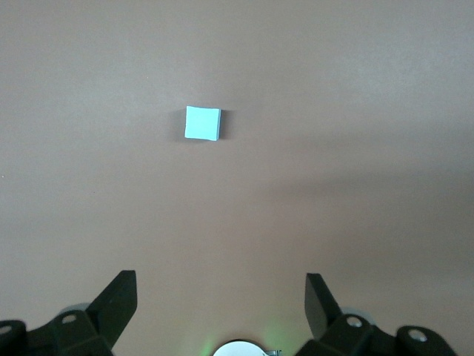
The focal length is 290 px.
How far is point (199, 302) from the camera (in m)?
0.681
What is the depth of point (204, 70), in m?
0.569
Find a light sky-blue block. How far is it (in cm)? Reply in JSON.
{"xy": [203, 122], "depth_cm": 53.2}
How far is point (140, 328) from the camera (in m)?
0.696
